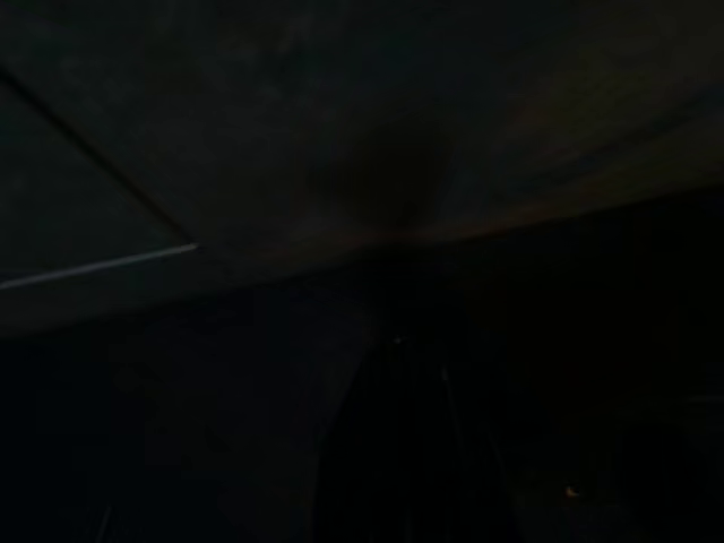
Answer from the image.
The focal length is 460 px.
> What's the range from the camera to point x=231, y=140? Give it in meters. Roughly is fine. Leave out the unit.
0.21
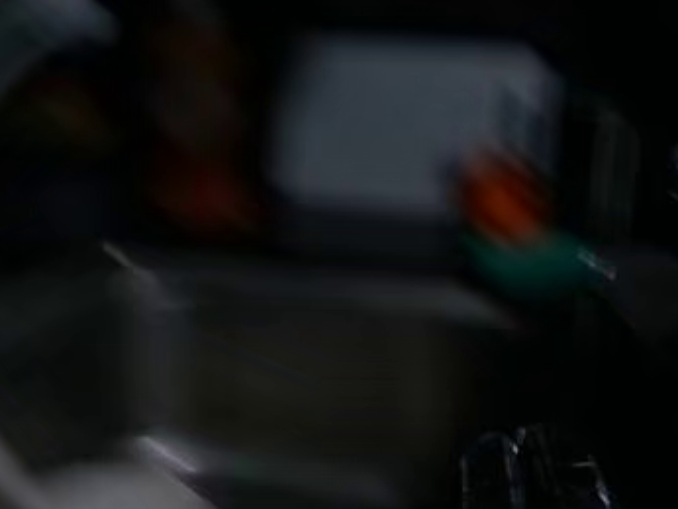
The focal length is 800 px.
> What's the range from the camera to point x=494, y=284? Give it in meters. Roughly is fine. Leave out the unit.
0.67
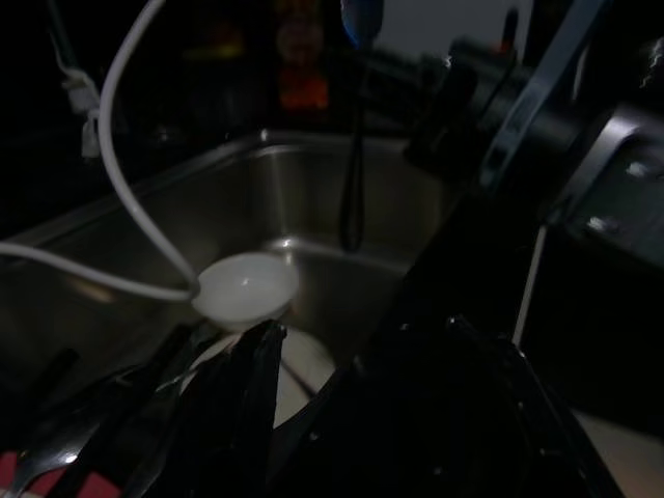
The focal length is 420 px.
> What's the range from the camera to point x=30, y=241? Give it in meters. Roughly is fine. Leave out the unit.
0.41
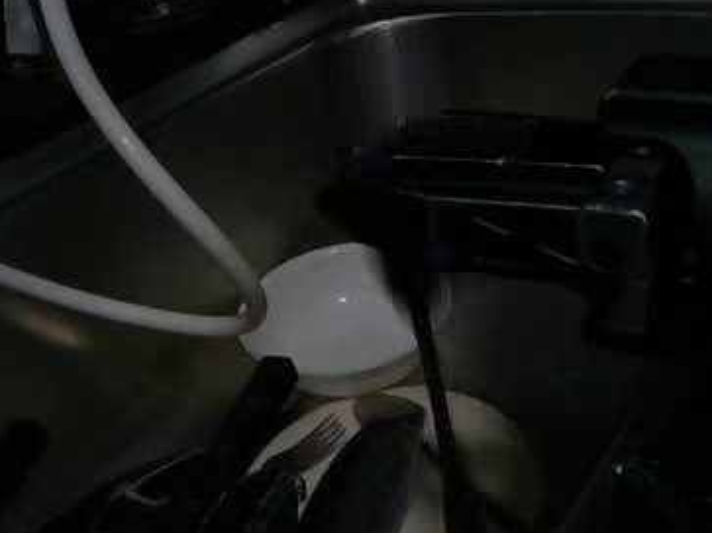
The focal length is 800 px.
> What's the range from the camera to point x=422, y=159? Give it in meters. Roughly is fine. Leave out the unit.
0.18
